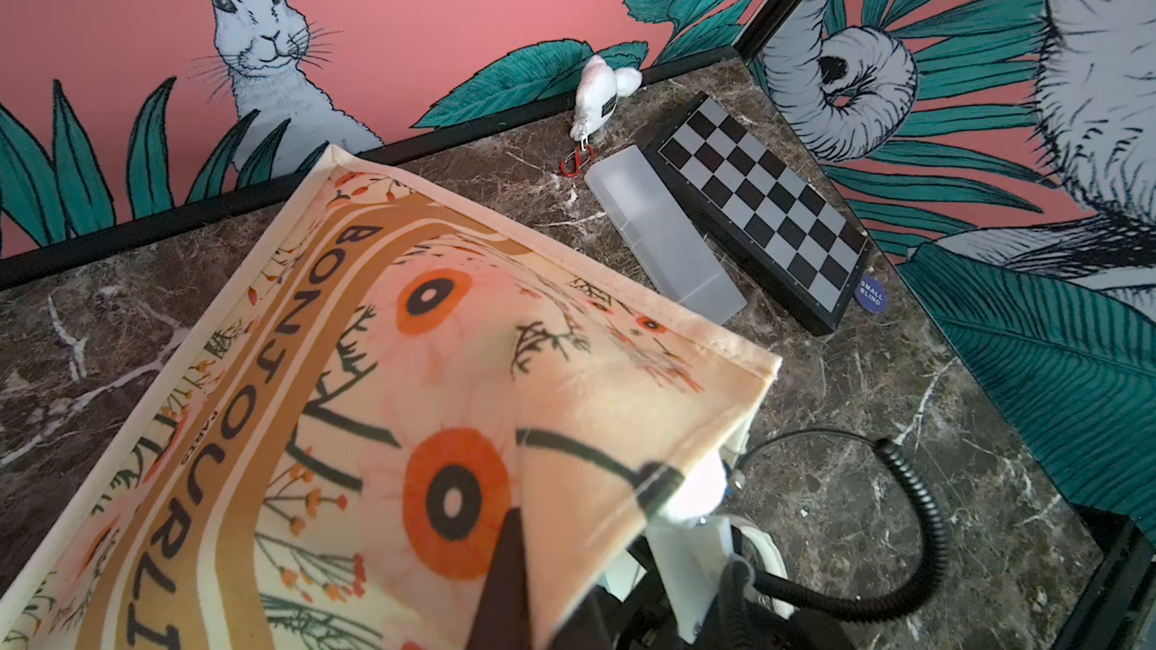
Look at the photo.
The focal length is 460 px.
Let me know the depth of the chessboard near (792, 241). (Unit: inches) 21.3
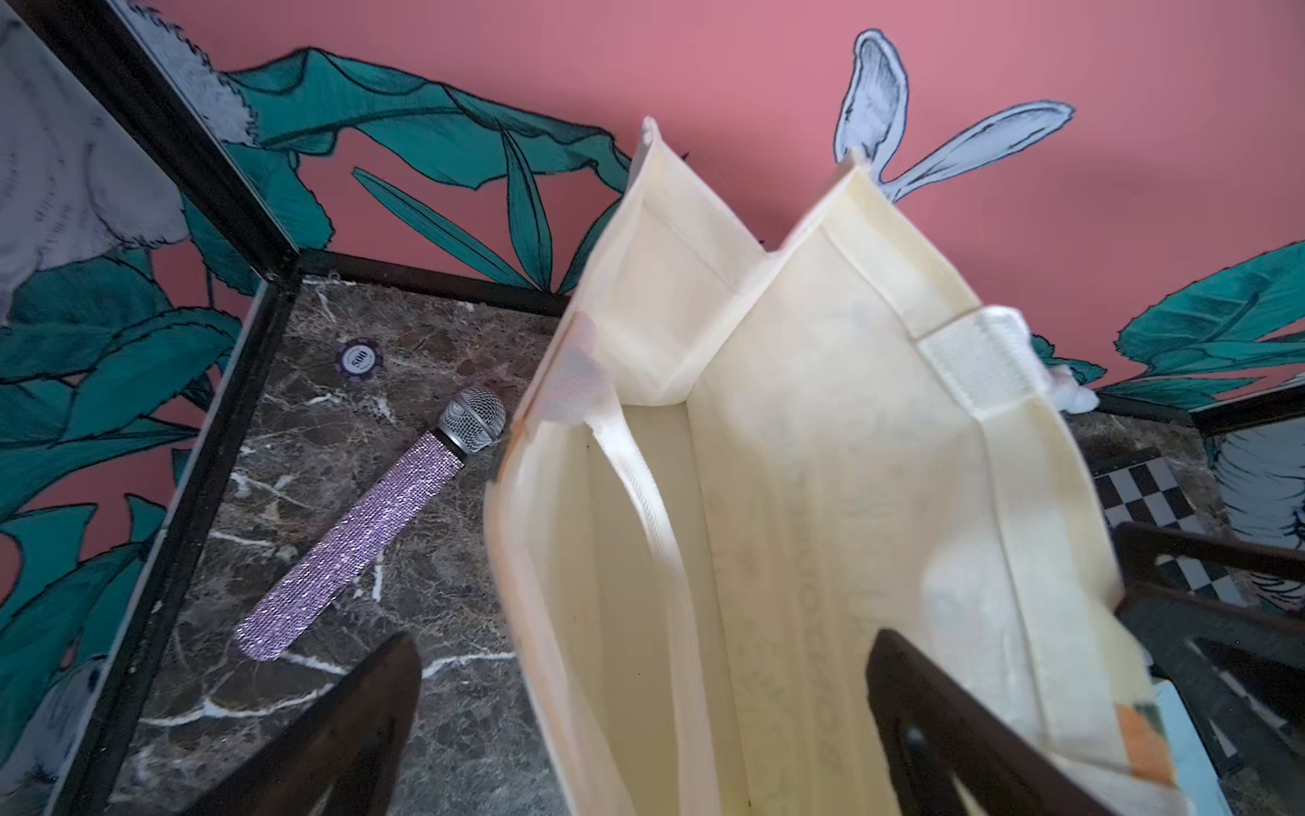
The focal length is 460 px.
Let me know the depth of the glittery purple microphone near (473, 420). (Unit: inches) 15.2
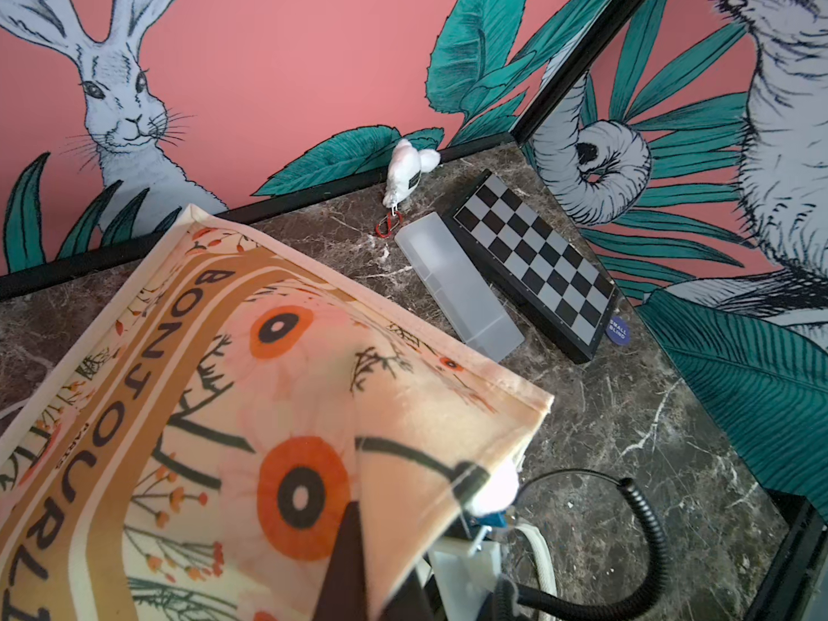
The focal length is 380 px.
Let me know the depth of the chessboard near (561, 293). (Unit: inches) 22.0
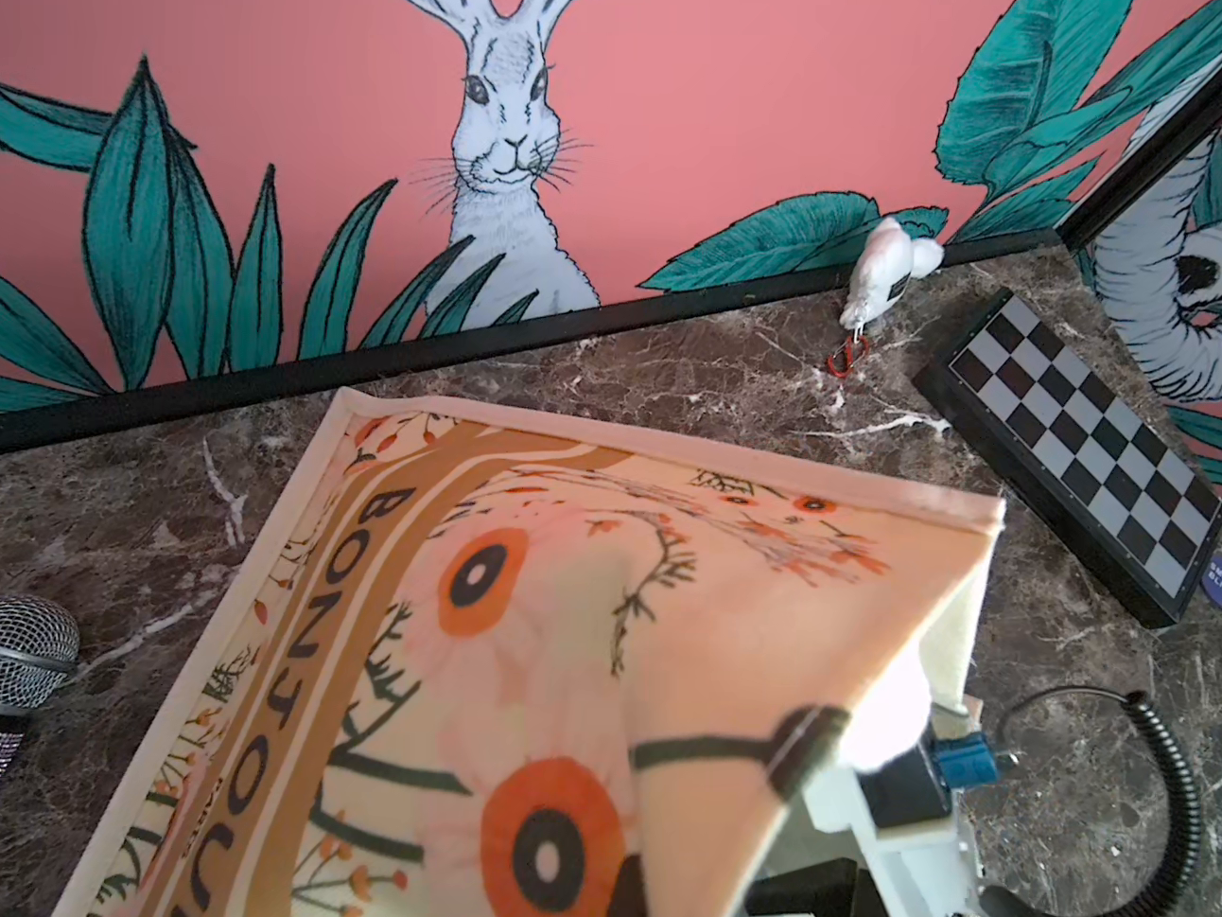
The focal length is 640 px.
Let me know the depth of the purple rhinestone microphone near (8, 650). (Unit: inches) 11.9
